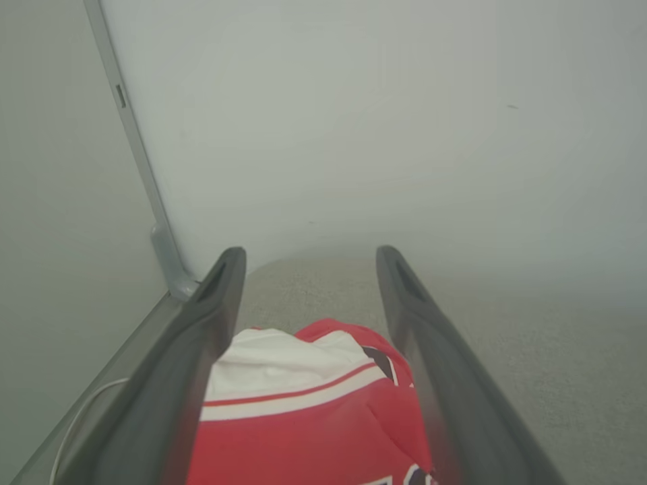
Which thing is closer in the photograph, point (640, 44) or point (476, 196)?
point (640, 44)

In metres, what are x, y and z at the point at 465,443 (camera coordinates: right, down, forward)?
(0.023, 0.033, 0.054)

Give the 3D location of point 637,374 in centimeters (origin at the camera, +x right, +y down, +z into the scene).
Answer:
(27.4, 11.6, 27.8)

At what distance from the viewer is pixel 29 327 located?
1.598 ft

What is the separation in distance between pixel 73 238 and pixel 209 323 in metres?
0.589

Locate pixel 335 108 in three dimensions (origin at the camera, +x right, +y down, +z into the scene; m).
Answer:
(0.017, -0.200, 0.483)

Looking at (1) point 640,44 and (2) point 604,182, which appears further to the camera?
(2) point 604,182

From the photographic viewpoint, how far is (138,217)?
0.644m

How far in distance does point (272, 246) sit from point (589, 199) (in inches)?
21.30

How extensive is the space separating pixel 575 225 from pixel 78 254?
77.4 cm

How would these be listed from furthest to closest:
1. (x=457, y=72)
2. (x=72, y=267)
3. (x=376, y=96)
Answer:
1. (x=72, y=267)
2. (x=376, y=96)
3. (x=457, y=72)

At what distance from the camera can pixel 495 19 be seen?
361 mm

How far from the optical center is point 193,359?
0.070 m

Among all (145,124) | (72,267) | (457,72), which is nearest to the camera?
(457,72)

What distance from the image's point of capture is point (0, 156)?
407 mm

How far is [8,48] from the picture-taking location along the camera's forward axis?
38.6 centimetres

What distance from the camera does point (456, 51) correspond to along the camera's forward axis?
0.392 m

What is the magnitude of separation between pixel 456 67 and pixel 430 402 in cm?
44.3

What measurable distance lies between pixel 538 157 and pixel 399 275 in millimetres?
443

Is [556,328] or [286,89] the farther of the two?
[286,89]

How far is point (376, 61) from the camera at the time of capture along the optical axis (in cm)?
42.8

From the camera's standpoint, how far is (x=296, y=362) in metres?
0.242

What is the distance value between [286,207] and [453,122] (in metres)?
0.322
